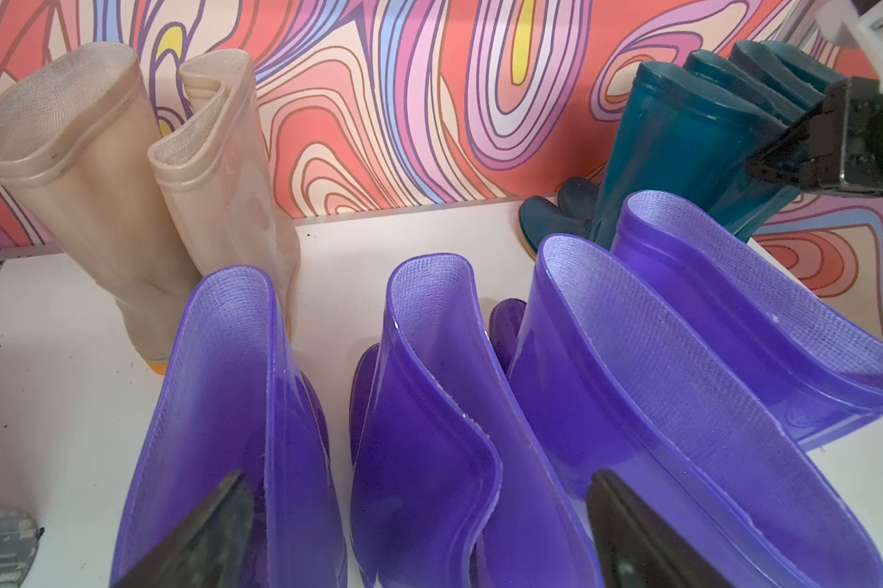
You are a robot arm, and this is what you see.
[request] Need to know: does aligning with the beige boot at <68, 131> require a leftward move of the jaws?
[reply] Yes
[request] How far back from the lens is the beige boot at <68, 131>? Answer in a sentence.
[reply] Its depth is about 9.9 inches.
